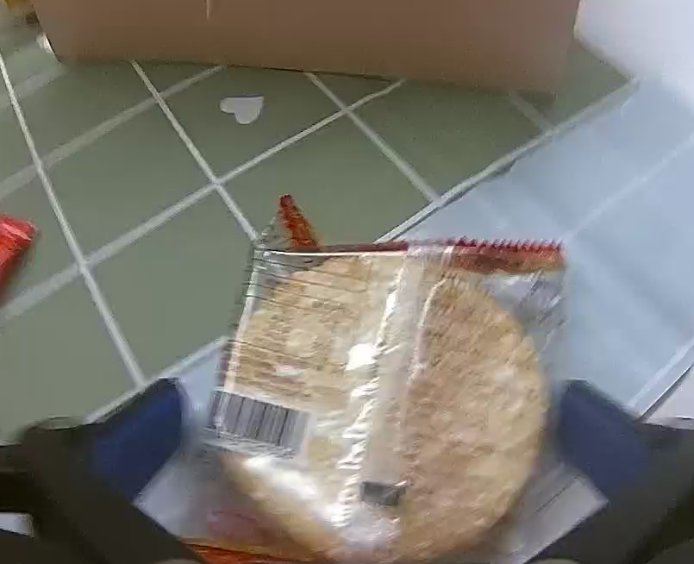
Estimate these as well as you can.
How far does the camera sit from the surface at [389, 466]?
The surface at [389, 466] is at a depth of 12.2cm.
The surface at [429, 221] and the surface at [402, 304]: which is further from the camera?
Comparing the surface at [402, 304] and the surface at [429, 221], the more distant object is the surface at [429, 221].
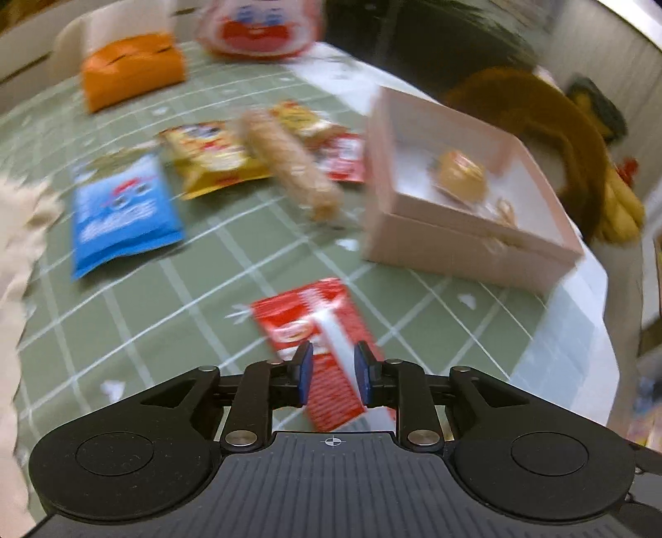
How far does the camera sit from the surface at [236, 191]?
The surface at [236, 191] is at a depth of 25.6cm.
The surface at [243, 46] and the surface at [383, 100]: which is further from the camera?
Comparing the surface at [383, 100] and the surface at [243, 46], the more distant object is the surface at [243, 46].
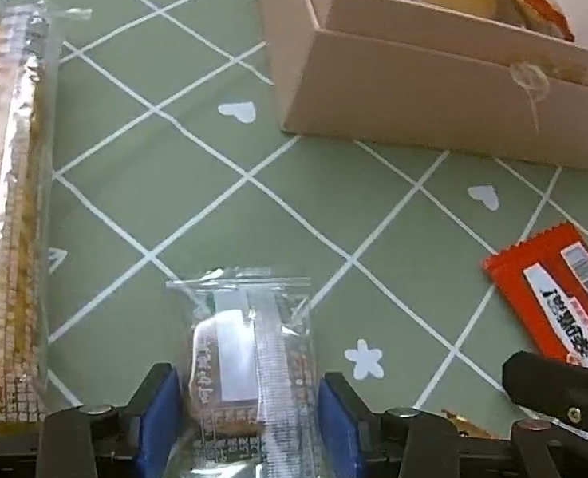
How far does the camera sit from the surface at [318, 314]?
The surface at [318, 314] is at a depth of 19.6cm.
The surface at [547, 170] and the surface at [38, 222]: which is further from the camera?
Comparing the surface at [38, 222] and the surface at [547, 170], the more distant object is the surface at [547, 170].
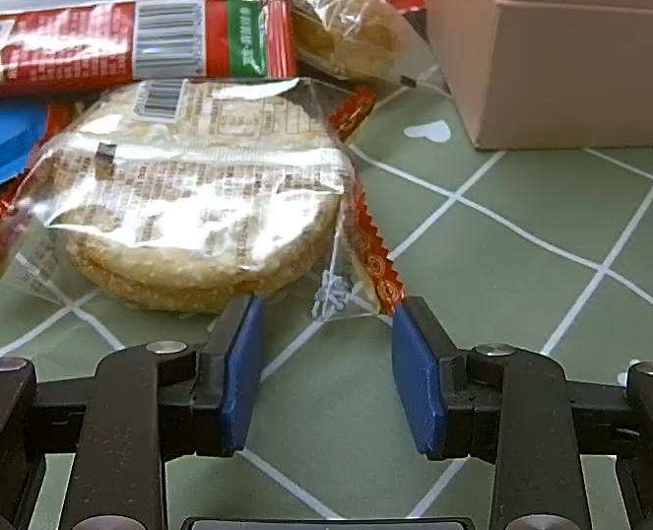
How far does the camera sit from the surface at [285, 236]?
The surface at [285, 236] is at a depth of 17.4cm.
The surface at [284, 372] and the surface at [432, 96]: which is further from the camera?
Comparing the surface at [432, 96] and the surface at [284, 372], the more distant object is the surface at [432, 96].
